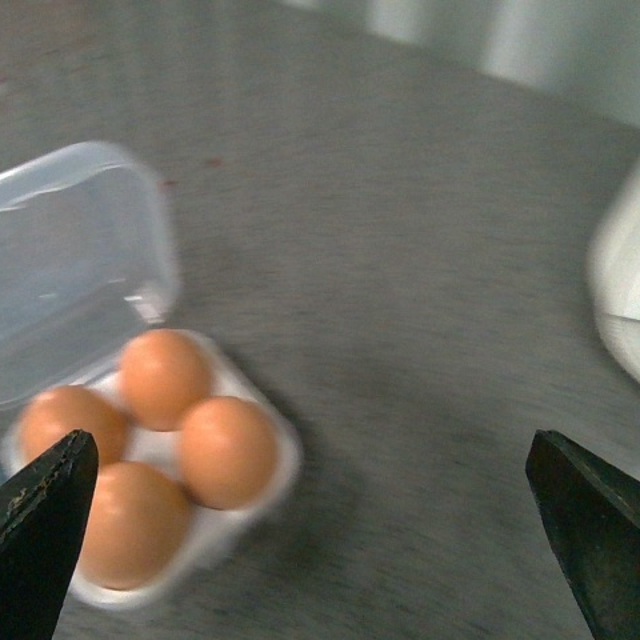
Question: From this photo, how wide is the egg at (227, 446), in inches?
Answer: 1.5 inches

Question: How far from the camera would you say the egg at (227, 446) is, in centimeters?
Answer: 19.2 centimeters

